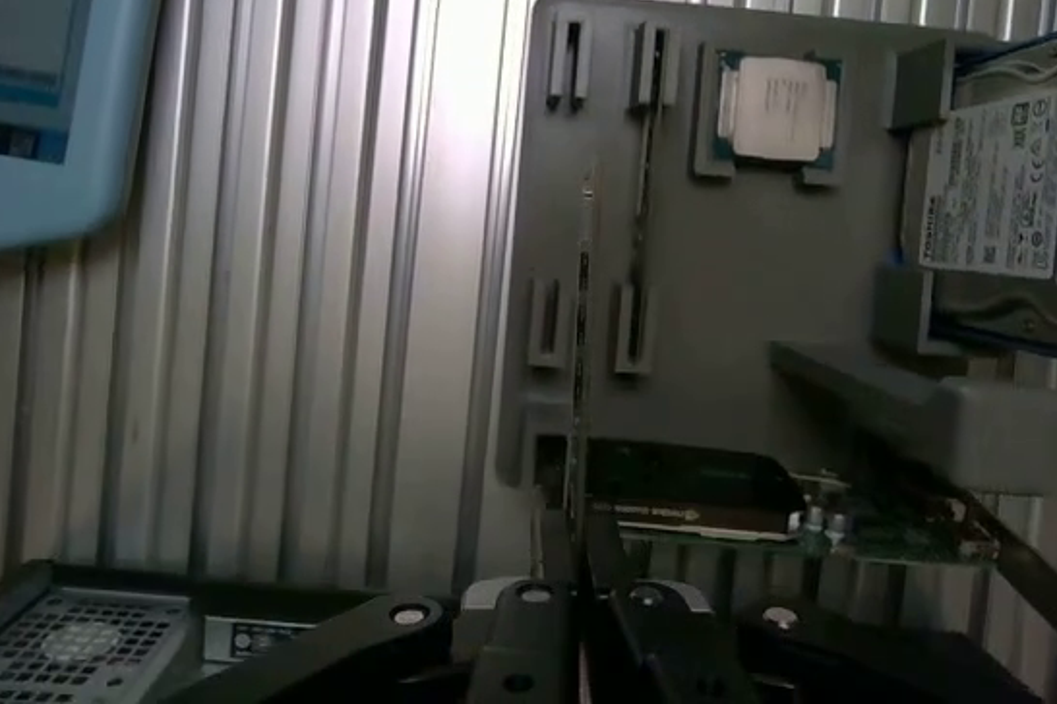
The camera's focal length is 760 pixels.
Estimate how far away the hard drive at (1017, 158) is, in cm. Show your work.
Physical size ~ 10.4 cm
Edges: (1017, 47), (1017, 339)
Size in pixels = 339 - 47 = 292 px
Distance = focal length * physical size / size in pixels = 760 * 10.4 / 292 = 27.1 cm
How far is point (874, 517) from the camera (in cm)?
28.0
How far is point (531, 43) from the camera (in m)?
0.332
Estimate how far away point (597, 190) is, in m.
0.332
